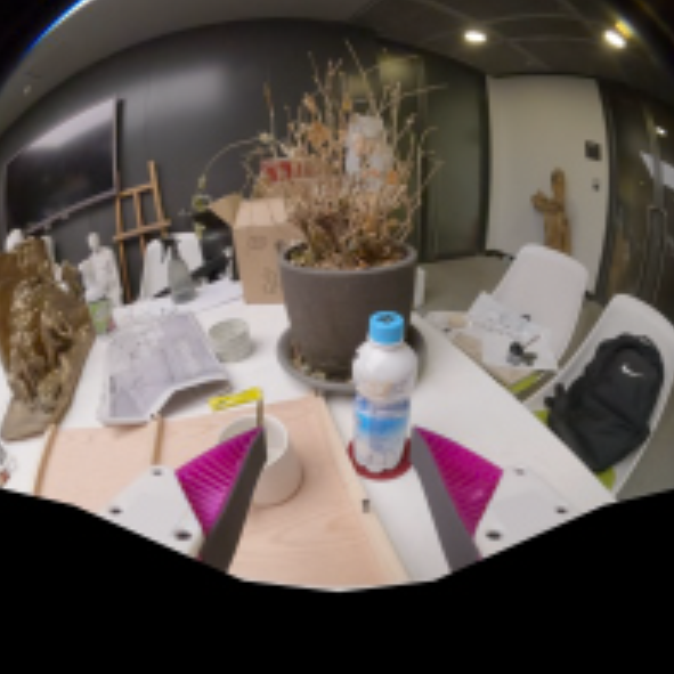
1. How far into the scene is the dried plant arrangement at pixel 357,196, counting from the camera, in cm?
Around 44 cm.
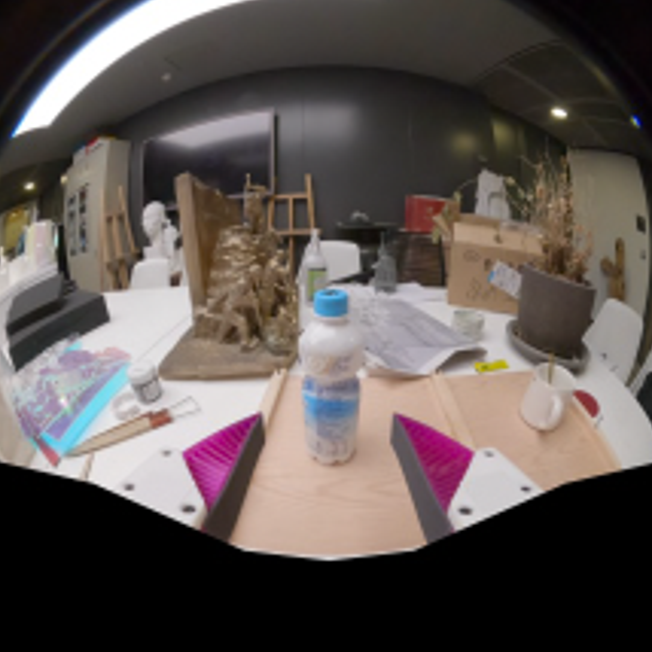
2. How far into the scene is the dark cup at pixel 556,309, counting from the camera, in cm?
Around 40 cm.
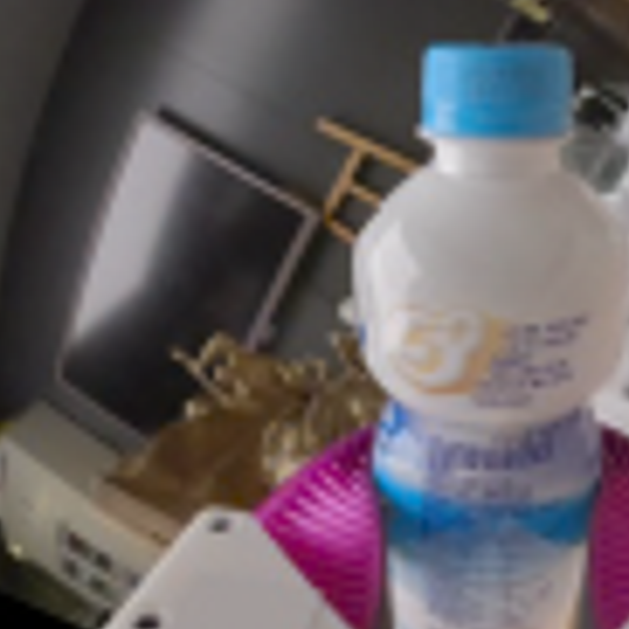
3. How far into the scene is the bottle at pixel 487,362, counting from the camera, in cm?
Around 10 cm.
